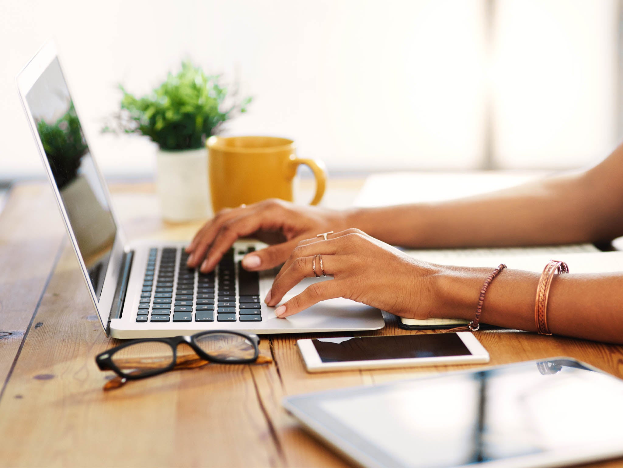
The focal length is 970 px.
the laptop keyboard near (197, 289)/the eyeglasses near (167, 357) closer to camera	eyeglasses
proximity winner the point at (569, 302) vs the point at (602, 212)	point at (569, 302)
the point at (194, 105) vs the point at (32, 330) nearer	point at (32, 330)
